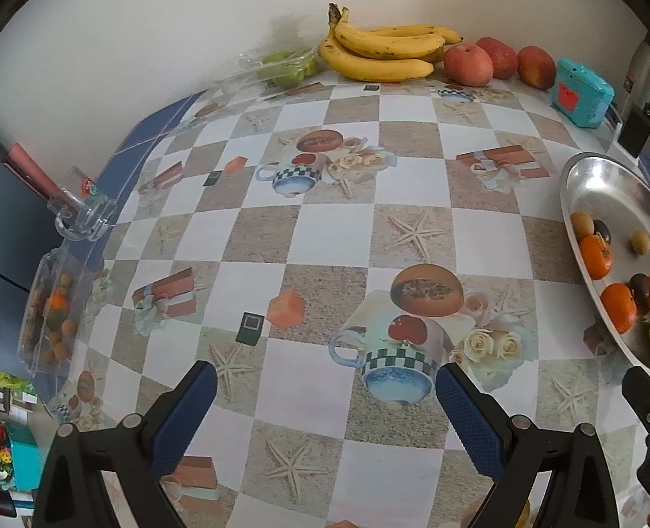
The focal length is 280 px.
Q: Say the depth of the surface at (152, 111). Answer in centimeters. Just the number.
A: 55
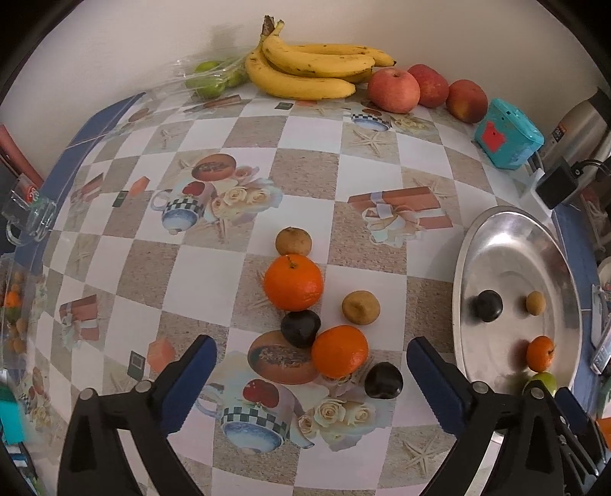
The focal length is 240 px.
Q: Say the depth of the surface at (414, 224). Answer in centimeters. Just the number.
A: 20
